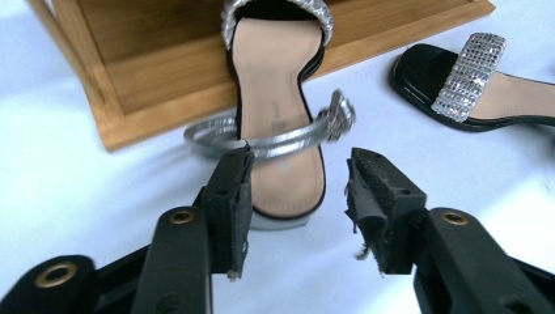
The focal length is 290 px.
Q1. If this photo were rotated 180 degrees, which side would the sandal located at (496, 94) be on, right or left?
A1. left

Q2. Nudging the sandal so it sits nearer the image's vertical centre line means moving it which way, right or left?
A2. left

